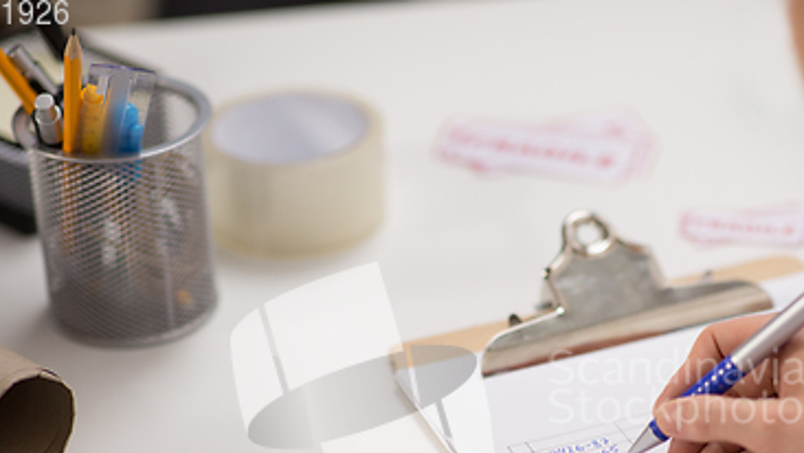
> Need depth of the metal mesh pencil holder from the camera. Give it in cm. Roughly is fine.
75
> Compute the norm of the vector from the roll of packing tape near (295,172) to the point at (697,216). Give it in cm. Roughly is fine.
23
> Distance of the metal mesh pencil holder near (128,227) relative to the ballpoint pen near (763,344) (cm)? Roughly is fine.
30
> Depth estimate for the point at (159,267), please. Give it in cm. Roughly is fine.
76
